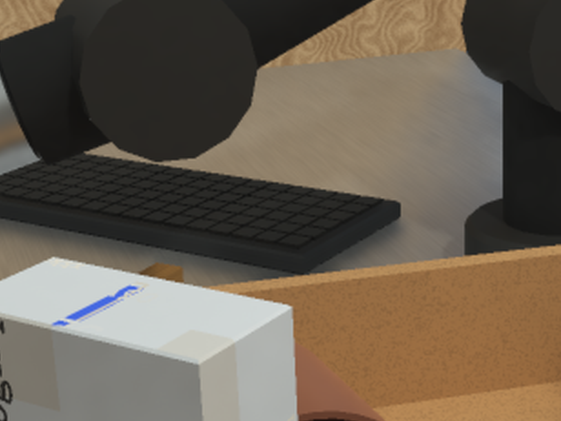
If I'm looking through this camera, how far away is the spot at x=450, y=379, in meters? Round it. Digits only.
0.72
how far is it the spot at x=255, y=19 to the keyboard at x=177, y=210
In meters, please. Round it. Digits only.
0.30
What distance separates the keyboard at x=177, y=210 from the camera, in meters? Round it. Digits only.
1.00
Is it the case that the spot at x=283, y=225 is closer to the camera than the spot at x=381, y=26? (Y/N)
Y
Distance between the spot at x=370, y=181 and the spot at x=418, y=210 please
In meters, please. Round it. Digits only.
0.08
